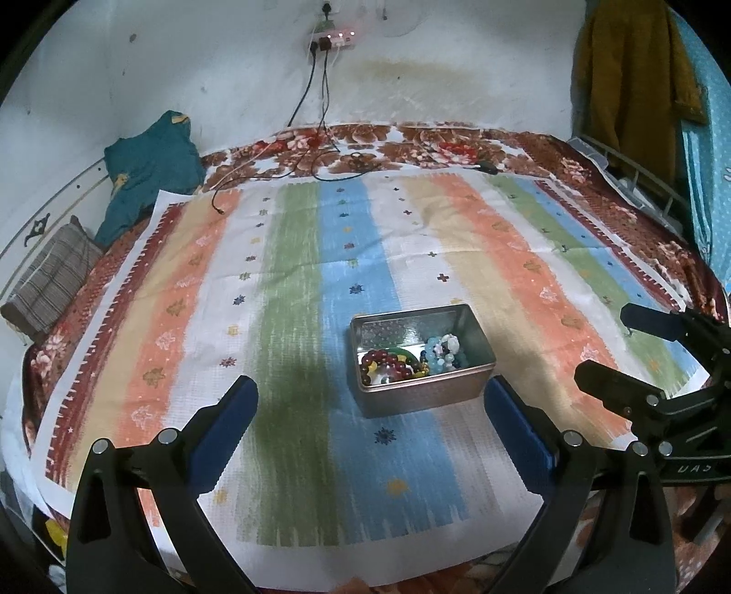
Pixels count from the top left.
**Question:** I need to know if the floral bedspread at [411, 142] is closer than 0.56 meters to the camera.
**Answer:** nope

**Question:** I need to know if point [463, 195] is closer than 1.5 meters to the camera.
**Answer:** yep

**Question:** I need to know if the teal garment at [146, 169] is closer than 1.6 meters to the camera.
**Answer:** yep

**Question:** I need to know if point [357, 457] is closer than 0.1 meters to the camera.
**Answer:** nope

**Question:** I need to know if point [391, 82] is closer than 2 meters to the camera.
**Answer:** yep

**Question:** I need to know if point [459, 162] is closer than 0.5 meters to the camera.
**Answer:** nope

